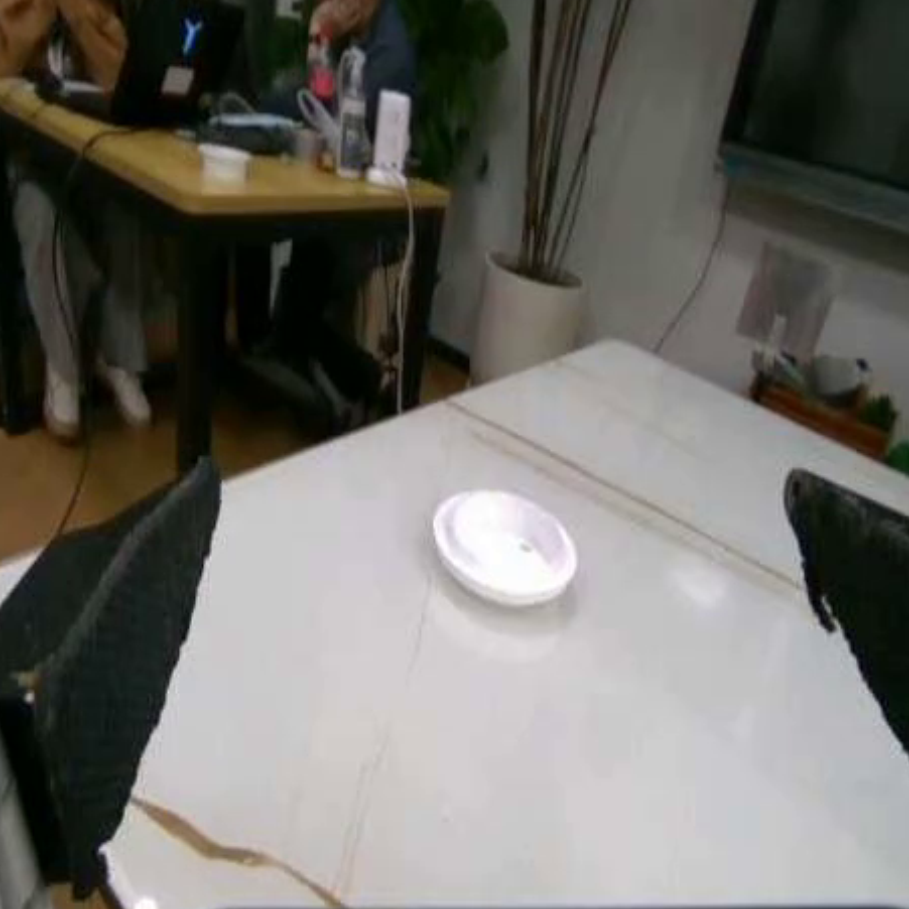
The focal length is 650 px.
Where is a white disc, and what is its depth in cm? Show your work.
Location: (504, 543)
Edges: (433, 513), (570, 582)
Size in the image = sqrt((570 - 433)^2 + (582 - 513)^2) = 153 px
Real size ≈ 9.1 cm
Depth = focal length * real size / size in the image = 650 * 9.1 / 153 = 38.7 cm
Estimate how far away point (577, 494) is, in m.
0.507
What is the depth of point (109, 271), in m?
1.852
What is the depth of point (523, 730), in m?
0.316
